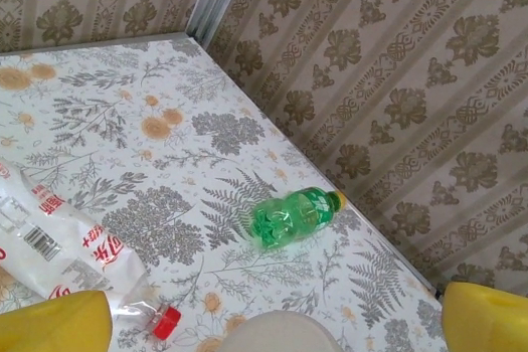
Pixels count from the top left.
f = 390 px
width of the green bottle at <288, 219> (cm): 5.7
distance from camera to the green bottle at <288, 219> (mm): 481
